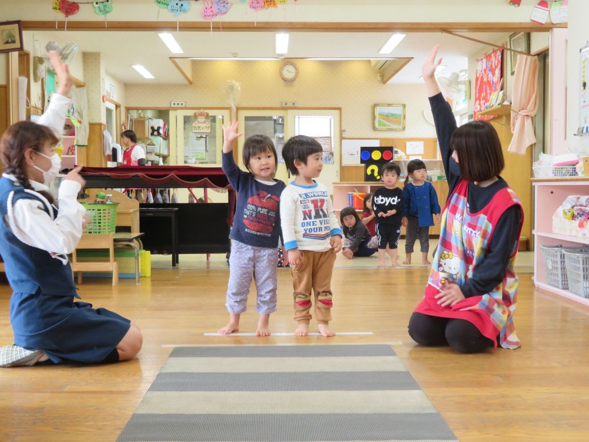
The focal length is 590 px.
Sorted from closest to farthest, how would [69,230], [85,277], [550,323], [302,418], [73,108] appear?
[302,418]
[69,230]
[550,323]
[85,277]
[73,108]

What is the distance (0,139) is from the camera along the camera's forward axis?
83.1 inches

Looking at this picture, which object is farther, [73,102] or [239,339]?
[73,102]

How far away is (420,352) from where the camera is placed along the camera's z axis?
8.05 feet

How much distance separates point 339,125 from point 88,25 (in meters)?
6.38

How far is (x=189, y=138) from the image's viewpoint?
1111 centimetres

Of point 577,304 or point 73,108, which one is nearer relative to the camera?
point 577,304

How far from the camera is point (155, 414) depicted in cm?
172

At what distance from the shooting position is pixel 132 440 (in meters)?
1.53

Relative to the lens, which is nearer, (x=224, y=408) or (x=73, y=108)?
(x=224, y=408)

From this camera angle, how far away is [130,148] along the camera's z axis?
7.62 m

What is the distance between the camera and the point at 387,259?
6.14 metres

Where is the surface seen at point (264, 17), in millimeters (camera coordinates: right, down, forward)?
(-277, -1850, 5344)

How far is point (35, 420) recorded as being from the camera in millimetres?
1702

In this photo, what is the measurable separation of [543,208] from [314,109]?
7222 millimetres

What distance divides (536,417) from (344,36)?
6.42 metres

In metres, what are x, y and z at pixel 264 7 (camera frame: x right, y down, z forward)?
(-0.27, -1.92, 5.26)

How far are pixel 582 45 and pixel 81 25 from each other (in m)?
4.21

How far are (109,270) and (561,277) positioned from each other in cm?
315

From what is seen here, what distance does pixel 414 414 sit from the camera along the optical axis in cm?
171

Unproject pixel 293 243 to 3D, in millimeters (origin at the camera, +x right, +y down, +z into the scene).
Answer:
(-4, 97, 2572)

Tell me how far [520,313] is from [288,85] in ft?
27.9

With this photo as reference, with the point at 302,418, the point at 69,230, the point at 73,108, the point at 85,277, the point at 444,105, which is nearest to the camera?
the point at 302,418
